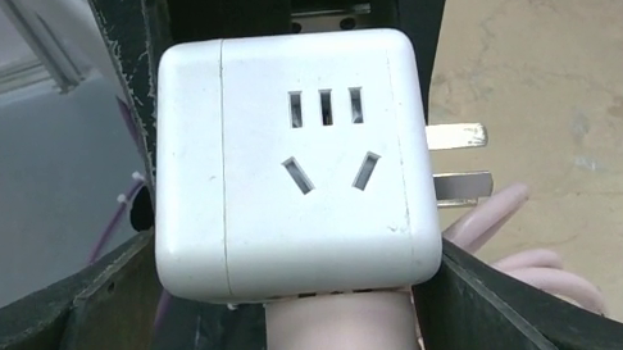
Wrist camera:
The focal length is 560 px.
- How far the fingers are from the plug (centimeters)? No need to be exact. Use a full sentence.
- From the fingertips, the distance to the plug comes to 4 cm.
